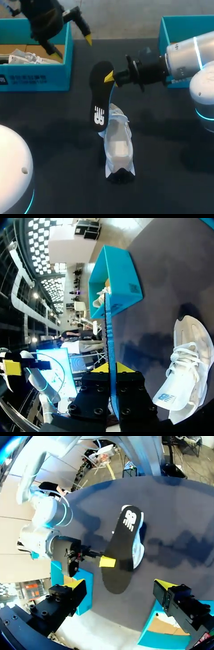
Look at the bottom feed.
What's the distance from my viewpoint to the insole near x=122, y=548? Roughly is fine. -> 24 centimetres
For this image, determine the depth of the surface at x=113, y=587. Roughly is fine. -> 25 centimetres
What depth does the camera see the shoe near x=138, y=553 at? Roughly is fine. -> 39 centimetres
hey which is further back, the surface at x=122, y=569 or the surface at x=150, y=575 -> the surface at x=150, y=575
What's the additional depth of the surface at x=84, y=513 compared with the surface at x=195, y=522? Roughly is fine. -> 38 centimetres
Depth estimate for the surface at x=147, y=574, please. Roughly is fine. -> 40 centimetres
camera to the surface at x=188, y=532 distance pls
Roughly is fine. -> 30 centimetres
